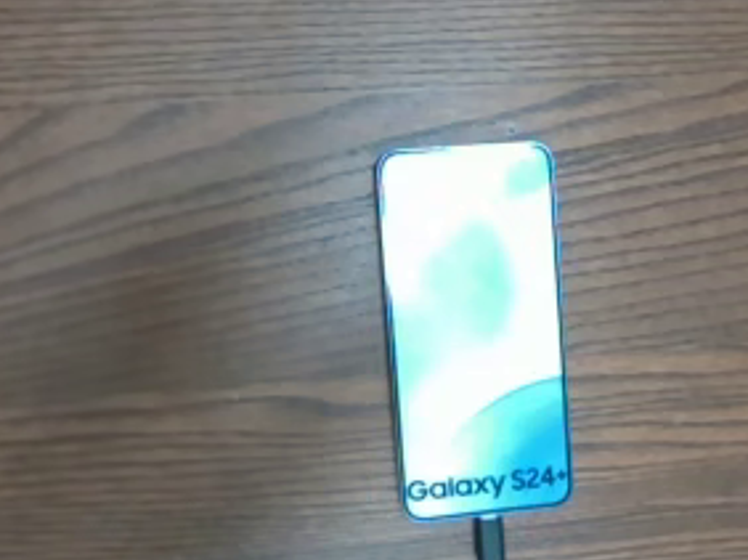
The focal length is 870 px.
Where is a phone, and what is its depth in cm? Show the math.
Pixel: (470, 250)
Edges: (463, 147), (488, 513)
Size in the image = sqrt((488 - 463)^2 + (513 - 147)^2) = 367 px
Physical size ≈ 15.7 cm
Distance = focal length * physical size / size in the image = 870 * 15.7 / 367 = 37.2 cm
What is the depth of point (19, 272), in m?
0.350
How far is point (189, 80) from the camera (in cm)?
35.6
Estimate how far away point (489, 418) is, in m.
0.371
